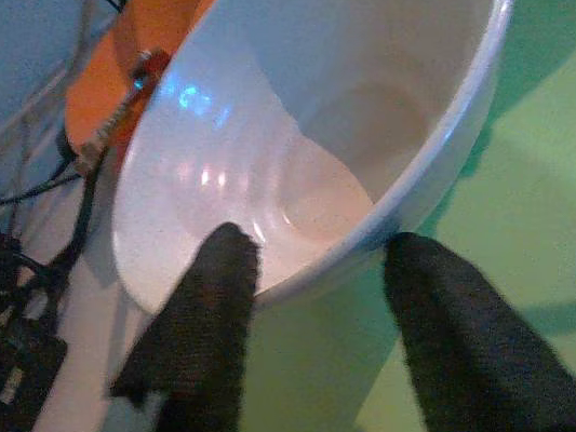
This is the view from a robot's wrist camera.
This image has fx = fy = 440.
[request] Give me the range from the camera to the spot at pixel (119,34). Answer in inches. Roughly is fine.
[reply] 15 in.
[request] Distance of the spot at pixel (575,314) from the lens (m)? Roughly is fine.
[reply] 0.11 m.
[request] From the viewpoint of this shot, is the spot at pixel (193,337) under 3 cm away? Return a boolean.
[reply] False
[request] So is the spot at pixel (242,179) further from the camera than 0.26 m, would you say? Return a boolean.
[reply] False
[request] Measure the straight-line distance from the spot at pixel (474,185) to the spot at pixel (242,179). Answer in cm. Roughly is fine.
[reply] 9 cm.
